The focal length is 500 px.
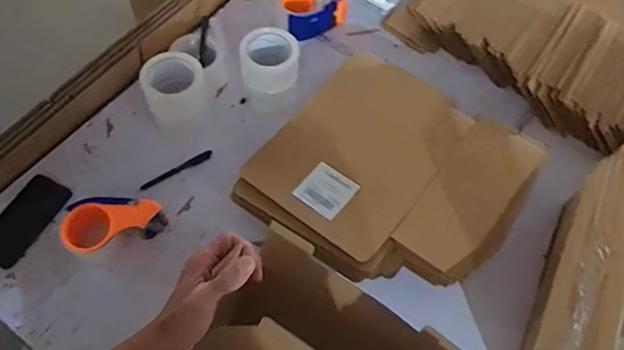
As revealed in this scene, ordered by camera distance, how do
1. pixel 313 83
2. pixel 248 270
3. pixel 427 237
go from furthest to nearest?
pixel 313 83 > pixel 427 237 > pixel 248 270

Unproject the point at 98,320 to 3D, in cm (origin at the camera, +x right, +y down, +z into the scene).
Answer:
(-34.8, 23.6, 81.5)

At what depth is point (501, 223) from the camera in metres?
0.78

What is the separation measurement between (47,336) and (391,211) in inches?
22.64

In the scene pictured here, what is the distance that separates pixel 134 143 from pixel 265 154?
277 millimetres

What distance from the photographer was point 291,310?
59.5 cm

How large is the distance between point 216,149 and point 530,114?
65.2 centimetres

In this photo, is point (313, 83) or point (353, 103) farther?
point (313, 83)

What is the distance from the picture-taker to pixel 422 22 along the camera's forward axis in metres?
1.10

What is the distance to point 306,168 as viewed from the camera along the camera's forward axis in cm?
84.6

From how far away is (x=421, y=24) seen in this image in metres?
1.10

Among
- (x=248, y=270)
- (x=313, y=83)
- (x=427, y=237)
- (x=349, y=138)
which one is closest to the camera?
(x=248, y=270)

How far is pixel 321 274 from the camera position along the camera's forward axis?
58.9 cm

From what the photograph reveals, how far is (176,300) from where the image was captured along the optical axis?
502 mm

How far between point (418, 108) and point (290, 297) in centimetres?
45.7

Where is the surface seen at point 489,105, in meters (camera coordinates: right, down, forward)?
(0.381, -0.149, 1.073)

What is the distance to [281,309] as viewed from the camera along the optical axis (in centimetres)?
59.5

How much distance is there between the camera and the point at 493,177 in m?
0.83

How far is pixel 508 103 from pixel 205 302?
2.699 feet

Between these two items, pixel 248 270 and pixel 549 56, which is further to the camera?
pixel 549 56

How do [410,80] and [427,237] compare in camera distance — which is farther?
[410,80]

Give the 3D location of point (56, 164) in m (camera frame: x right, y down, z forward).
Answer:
(-0.481, -0.020, 0.944)
